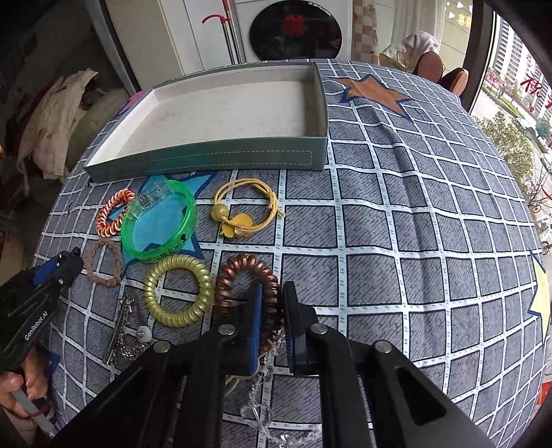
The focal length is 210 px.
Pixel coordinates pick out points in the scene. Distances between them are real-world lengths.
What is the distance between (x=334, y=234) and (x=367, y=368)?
0.096m

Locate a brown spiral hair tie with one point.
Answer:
[241,266]

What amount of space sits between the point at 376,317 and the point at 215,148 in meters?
0.171

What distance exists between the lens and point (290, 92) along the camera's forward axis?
24.4cm

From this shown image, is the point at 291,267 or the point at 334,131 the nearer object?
the point at 291,267

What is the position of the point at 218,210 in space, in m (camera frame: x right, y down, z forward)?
(-0.038, -0.018, 0.152)

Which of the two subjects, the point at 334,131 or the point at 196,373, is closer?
the point at 196,373

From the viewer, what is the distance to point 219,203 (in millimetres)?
154

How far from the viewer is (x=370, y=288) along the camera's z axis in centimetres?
12.1

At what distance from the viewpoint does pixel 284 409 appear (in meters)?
0.095

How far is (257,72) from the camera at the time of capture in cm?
25.6

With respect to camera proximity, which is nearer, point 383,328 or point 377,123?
point 383,328

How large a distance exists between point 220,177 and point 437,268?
0.195 meters

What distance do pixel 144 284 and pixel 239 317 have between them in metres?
0.100

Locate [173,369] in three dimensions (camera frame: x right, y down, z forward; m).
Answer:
(-0.036, 0.050, 0.061)

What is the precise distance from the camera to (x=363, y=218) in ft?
0.472

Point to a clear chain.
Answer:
(262,410)

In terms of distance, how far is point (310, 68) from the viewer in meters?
0.239

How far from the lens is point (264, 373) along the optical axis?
0.108m
